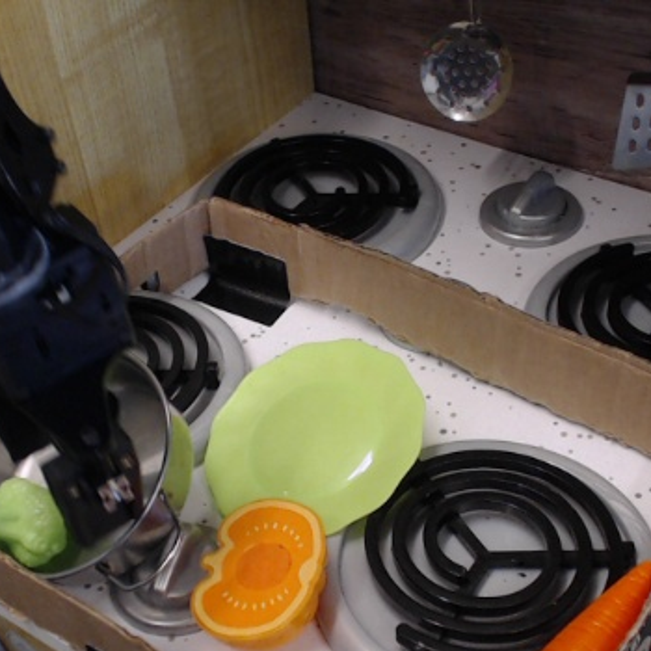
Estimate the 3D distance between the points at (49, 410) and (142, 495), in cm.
5.0
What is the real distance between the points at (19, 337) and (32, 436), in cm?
9.1
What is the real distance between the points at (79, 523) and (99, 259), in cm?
9.0
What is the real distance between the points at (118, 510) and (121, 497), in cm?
3.3
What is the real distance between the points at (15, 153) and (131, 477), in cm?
11.4
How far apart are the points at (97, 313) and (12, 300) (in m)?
0.036
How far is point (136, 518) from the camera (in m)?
0.409
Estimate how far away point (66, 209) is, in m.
0.359
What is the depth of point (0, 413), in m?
0.419
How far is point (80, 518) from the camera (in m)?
0.379
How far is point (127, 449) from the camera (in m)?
0.373
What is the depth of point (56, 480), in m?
0.363
